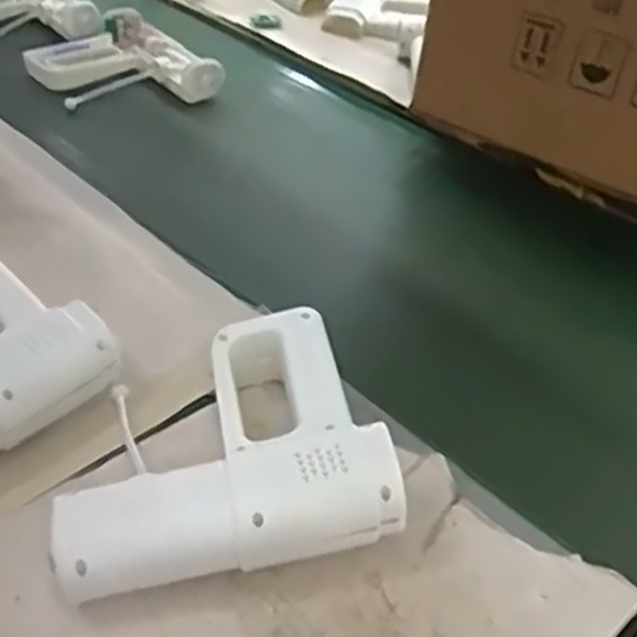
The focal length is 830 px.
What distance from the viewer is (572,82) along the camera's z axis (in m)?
0.834

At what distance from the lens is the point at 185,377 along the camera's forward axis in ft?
2.080

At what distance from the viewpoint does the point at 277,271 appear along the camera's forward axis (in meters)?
1.393

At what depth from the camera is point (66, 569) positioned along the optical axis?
46.0 centimetres

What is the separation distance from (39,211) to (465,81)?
1.562ft

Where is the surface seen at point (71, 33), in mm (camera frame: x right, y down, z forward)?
(-381, -438, 1276)

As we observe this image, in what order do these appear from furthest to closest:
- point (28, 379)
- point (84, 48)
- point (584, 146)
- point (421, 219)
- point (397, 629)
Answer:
point (84, 48) → point (421, 219) → point (584, 146) → point (28, 379) → point (397, 629)

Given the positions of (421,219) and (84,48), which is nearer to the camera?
(421,219)

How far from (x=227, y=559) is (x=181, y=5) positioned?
120.7 centimetres

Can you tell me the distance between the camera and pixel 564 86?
2.761 feet

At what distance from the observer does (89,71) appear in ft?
3.711

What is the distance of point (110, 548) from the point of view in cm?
46.6

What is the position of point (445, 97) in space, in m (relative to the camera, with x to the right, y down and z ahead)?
(0.140, -0.247, 0.960)

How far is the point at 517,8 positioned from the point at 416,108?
0.173 metres

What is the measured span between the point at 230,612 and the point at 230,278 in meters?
0.909

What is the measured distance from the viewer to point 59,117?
1104mm

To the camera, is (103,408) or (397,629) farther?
(103,408)

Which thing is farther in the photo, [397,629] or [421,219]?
[421,219]

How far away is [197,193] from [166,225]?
0.070 m

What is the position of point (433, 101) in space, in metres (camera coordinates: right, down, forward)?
(0.129, -0.246, 0.975)

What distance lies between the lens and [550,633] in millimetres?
478

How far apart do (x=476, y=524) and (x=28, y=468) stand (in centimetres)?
30.9

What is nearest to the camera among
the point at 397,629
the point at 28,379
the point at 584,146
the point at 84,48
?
the point at 397,629
